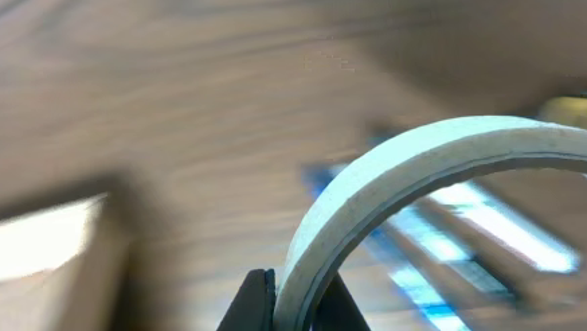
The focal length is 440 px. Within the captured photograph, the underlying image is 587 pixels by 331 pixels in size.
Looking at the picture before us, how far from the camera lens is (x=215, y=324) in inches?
11.44

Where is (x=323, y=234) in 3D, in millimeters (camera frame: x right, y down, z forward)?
(5, 12, 75)

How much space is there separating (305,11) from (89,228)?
0.20m

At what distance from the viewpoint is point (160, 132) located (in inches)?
12.04

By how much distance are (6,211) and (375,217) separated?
33.7 cm

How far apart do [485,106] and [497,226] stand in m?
0.07

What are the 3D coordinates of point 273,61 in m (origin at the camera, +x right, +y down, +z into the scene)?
(-0.014, -0.071, 0.294)

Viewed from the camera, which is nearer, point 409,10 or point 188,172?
point 409,10

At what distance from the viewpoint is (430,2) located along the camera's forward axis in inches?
10.95

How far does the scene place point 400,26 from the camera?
28.0 centimetres

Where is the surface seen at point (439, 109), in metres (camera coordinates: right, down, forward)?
(0.093, -0.035, 0.273)

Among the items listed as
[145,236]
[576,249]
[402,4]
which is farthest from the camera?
[145,236]

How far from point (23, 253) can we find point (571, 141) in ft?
1.10

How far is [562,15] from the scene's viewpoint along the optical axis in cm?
26.3

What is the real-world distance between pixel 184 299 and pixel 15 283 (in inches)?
4.61

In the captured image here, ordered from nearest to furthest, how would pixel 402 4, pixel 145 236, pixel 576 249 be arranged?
pixel 576 249 < pixel 402 4 < pixel 145 236

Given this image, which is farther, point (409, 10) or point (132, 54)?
point (132, 54)

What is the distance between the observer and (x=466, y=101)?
0.887 feet

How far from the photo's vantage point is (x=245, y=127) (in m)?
0.29

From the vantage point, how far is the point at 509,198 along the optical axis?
0.26 meters

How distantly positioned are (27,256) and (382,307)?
0.24m

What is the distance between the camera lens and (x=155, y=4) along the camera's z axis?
1.026 ft
